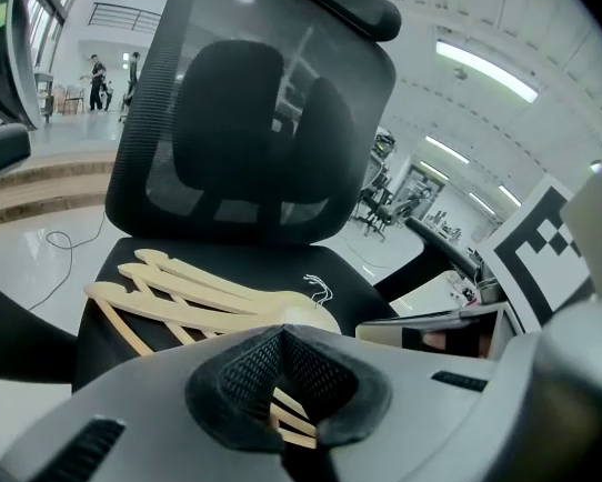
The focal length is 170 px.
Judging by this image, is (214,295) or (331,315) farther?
(331,315)

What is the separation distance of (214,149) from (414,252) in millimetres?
4043

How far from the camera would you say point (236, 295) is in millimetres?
205

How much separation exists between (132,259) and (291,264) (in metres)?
0.272

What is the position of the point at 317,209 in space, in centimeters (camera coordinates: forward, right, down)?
(36.1, 3.5, -6.9)

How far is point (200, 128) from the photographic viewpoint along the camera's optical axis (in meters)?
0.172

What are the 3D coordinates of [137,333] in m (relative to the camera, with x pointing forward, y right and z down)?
(0.109, -0.160, 0.094)

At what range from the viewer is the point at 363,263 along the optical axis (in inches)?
64.97

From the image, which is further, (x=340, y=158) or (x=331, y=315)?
(x=340, y=158)

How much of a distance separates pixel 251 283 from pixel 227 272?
4.3 centimetres

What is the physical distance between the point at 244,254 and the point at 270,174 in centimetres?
15.2

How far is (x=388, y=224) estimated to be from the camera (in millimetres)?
2416

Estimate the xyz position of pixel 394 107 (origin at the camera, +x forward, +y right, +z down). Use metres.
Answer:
(3.441, 2.515, -3.455)

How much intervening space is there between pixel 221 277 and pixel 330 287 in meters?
0.202

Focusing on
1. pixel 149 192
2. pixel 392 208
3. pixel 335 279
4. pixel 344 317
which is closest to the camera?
pixel 149 192

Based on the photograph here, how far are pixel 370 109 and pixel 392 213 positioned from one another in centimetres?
235.4

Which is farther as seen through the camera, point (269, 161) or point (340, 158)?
point (340, 158)

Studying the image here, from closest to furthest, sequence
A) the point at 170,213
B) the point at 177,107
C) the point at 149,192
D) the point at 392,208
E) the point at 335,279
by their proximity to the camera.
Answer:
the point at 177,107, the point at 149,192, the point at 170,213, the point at 335,279, the point at 392,208

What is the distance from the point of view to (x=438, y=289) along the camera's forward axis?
7.152 feet

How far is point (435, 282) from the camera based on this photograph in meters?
2.376

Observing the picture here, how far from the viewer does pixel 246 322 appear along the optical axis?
0.179 meters

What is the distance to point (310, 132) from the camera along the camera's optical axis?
26.5 cm

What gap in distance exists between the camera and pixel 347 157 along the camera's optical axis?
0.328 m
